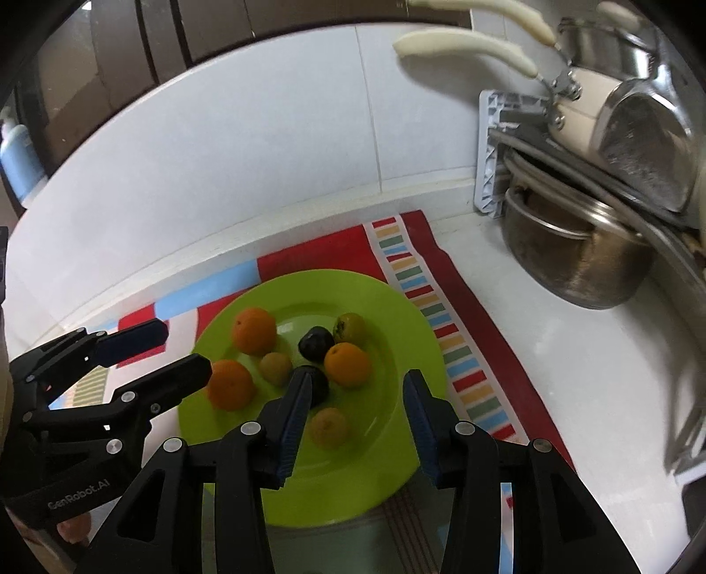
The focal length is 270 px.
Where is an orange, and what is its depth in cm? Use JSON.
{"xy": [253, 327], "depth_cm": 20.9}
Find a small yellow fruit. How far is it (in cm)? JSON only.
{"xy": [329, 431], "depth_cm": 15.9}
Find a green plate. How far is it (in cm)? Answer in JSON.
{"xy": [332, 487], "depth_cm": 14.3}
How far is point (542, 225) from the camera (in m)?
0.156
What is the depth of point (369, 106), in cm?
22.1
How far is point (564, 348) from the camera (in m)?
0.187
